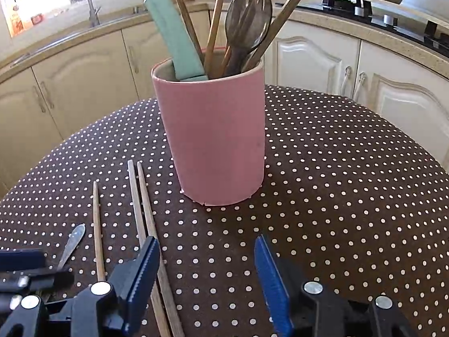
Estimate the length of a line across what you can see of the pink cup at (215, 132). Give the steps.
True span: about 7.4 cm
Opposite edges: (165, 132), (264, 132)
Span in pixels = 264 - 165 = 99 px
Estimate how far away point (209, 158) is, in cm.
17.7
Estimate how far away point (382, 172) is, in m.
0.210
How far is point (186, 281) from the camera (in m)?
0.163
